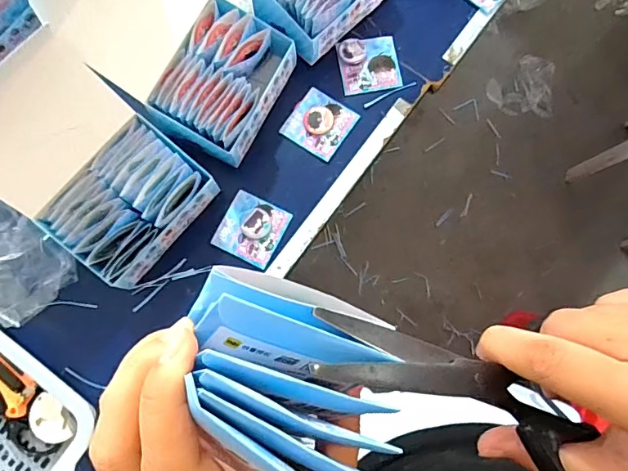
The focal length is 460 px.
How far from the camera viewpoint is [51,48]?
0.407m

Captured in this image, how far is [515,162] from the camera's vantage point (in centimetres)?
133.9

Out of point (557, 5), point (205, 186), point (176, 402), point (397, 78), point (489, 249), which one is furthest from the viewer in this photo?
point (557, 5)

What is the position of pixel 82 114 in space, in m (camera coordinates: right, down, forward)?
(-0.221, -0.116, 0.445)

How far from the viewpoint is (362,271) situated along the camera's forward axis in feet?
4.151

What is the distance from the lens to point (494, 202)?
131.9cm

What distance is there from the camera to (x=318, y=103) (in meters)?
0.545

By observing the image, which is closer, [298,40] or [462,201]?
[298,40]

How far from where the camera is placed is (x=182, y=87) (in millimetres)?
483

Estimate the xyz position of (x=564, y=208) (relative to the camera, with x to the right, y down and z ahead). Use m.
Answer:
(0.708, -0.075, 1.313)

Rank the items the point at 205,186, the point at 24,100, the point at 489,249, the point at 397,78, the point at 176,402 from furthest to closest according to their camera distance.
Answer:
the point at 489,249, the point at 397,78, the point at 205,186, the point at 24,100, the point at 176,402

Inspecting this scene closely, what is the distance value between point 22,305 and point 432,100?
3.919 ft

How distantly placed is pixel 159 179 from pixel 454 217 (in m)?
0.997

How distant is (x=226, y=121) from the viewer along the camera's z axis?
47.7cm

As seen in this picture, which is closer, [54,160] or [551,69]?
[54,160]

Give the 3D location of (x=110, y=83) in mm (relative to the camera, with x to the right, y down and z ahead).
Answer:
(-197, -147, 450)

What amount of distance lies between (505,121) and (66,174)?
123.0 cm

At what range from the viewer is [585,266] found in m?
1.285

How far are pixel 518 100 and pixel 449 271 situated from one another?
0.553 metres

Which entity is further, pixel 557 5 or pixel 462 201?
pixel 557 5

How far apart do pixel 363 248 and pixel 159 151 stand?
2.892ft

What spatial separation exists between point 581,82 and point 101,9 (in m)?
1.563

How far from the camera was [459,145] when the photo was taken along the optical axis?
1.341 meters
